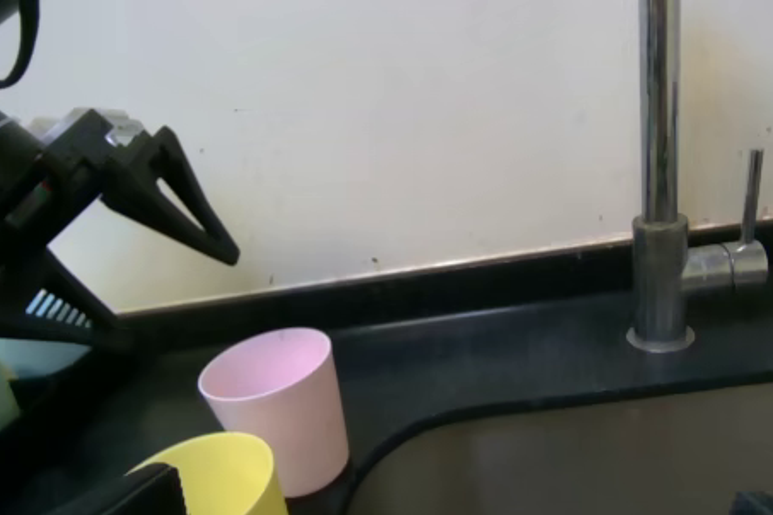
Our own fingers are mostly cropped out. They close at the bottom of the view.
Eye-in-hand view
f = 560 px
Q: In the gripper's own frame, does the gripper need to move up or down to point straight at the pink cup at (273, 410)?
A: Down.
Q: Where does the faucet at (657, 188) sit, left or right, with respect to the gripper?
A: Right.
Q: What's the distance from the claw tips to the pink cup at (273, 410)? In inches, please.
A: About 8.9 in.
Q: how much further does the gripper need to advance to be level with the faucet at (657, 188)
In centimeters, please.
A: About 29.7 cm.
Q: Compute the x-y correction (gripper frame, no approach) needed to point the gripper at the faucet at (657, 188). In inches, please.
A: Right: 5.1 in and down: 1.0 in.
